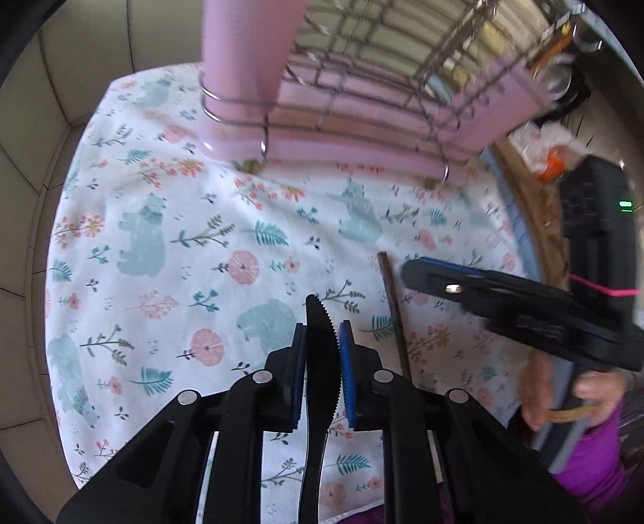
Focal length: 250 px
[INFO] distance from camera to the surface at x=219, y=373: 5.2 in.
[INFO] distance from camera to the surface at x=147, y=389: 4.4 in.
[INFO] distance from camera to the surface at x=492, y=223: 10.3 in.
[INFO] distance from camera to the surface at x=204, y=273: 5.8 in.
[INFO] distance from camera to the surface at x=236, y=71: 4.0 in.
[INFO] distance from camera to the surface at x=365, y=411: 2.6 in.
